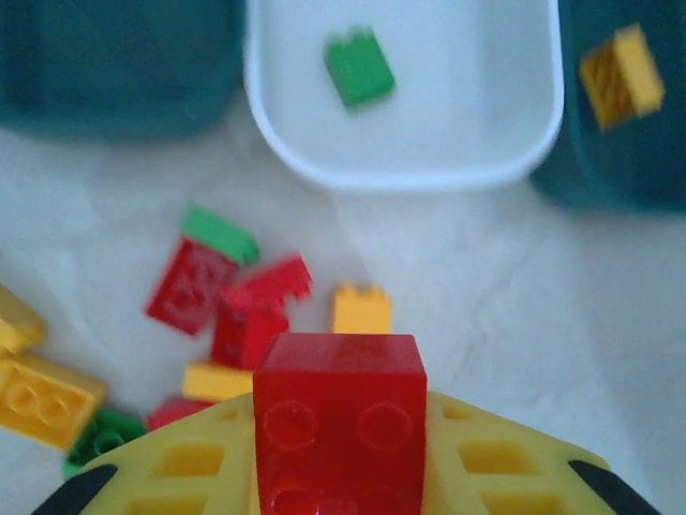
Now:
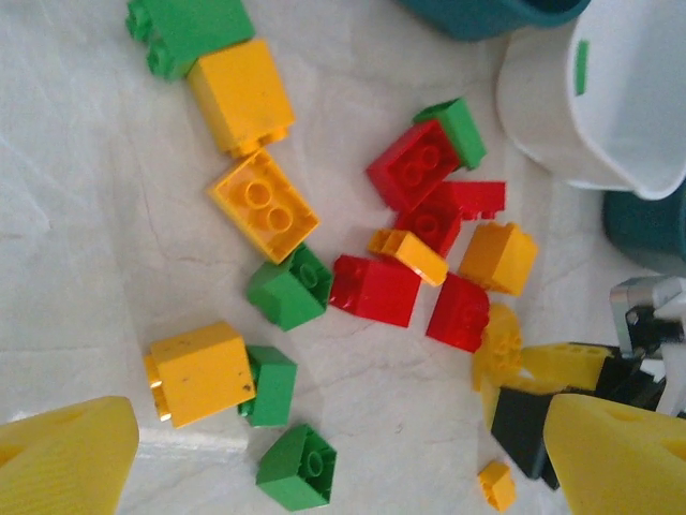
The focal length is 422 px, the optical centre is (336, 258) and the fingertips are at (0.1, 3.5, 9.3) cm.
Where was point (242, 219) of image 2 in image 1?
[12, 429]
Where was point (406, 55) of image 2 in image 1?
[155, 177]
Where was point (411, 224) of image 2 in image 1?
[222, 340]
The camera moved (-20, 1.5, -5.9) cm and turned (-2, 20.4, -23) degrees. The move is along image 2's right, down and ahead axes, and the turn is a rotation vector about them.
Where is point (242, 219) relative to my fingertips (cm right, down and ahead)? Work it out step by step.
Same point in image 1: (12, 429)
Lens distortion: small
Without the rotation = (12, 429) rotated by (2, -20.4, 23) degrees = (-402, 246)
Shift in x = -402 - 242 = -644 px
Pixels from centre = -402 - 336 = -738 px
Depth = (focal length * move right - pixels from centre * move ahead) / shift = (422 * (-20) - (-738) * (-5.9)) / (-644) = (-8440 - 4354.2) / (-644) = -12794.2 / (-644) = 19.9 cm
Right of the camera = (x - centre x) * depth / focal length = (242 - 336) * 19.9 / 422 = -4.4 cm
Down from the camera = (y - centre y) * depth / focal length = (219 - 258) * 19.9 / 422 = -1.8 cm
From the fingertips = (right, down, depth) - fingertips = (-4.4, -1.8, 19.9) - (0.1, 3.5, 9.3) = (-4.5, -5.3, 10.6) cm
Between the fingers? no
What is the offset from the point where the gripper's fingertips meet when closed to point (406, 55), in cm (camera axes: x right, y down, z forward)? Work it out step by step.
Same point in image 1: (155, 177)
Lens distortion: small
Without the rotation = (155, 177) rotated by (2, -20.4, 23) degrees = (4, 24)
Shift in x = 4 - 406 = -402 px
Pixels from centre = 4 - 336 = -332 px
Depth = (focal length * move right - pixels from centre * move ahead) / shift = (422 * (-20) - (-332) * (-5.9)) / (-402) = (-8440 - 1958.8) / (-402) = -10398.8 / (-402) = 25.9 cm
Right of the camera = (x - centre x) * depth / focal length = (406 - 336) * 25.9 / 422 = 4.3 cm
Down from the camera = (y - centre y) * depth / focal length = (55 - 258) * 25.9 / 422 = -12.5 cm
From the fingertips = (right, down, depth) - fingertips = (4.3, -12.5, 25.9) - (0.1, 3.5, 9.3) = (4.2, -16.0, 16.6) cm
Between the fingers? no
